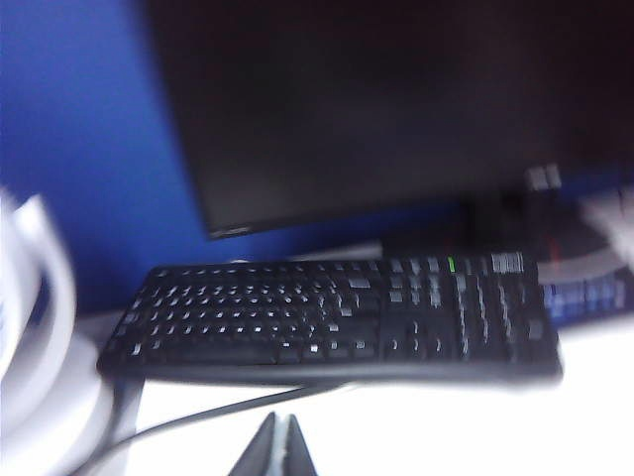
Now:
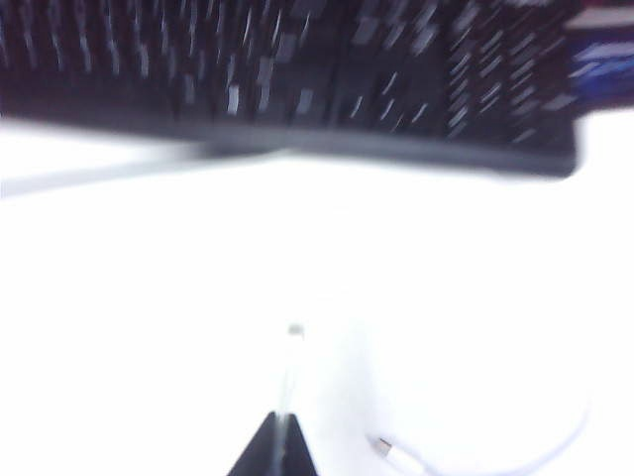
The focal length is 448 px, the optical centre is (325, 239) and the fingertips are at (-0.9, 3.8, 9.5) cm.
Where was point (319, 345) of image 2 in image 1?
out of view
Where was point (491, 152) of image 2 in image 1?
[496, 367]
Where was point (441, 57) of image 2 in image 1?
[451, 307]
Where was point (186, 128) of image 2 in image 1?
[283, 374]
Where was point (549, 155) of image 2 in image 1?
[540, 366]
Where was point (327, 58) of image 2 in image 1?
[372, 318]
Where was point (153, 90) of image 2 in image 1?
[262, 353]
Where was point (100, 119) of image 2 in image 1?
[229, 374]
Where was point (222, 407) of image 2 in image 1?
out of view
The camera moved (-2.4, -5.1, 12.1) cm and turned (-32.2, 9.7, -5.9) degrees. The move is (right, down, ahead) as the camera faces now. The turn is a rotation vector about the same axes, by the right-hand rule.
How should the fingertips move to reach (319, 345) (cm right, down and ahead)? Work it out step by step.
Match in image 1: out of view, so can't triangulate
Depth by eye ≈ 25.1 cm
Right of the camera = (x − centre x) × depth ÷ focal length = (319 − 325) × 25.1 ÷ 448 = -0.3 cm
Down from the camera = (y − centre y) × depth ÷ focal length = (345 − 239) × 25.1 ÷ 448 = 5.9 cm
Offset = (right, down, depth) − fingertips = (-0.3, 5.9, 25.1) − (-0.9, 3.8, 9.5) = (0.6, 2.1, 15.6) cm
Between the fingers? no
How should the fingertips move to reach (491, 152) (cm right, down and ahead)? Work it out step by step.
Match in image 1: (496, 367)
Lens distortion: small
Corrected for the turn = (496, 367) rotated by (32.2, -9.7, 5.9) degrees = (411, 121)
Parallax in x = 411 − 491 = -80 px
Pixels from centre = 411 − 325 = 86 px
Depth = (focal length × move right − pixels from centre × move ahead) ÷ parallax = (448 × (-2.4) − 86 × 12.1) ÷ (-80) = (-1075.2 − 1040.6) ÷ (-80) = -2115.8 ÷ (-80) = 26.4 cm
Right of the camera = (x − centre x) × depth ÷ focal length = (491 − 325) × 26.4 ÷ 448 = 9.8 cm
Down from the camera = (y − centre y) × depth ÷ focal length = (152 − 239) × 26.4 ÷ 448 = -5.1 cm
Offset = (right, down, depth) − fingertips = (9.8, -5.1, 26.4) − (-0.9, 3.8, 9.5) = (10.7, -8.9, 16.9) cm
Between the fingers? no
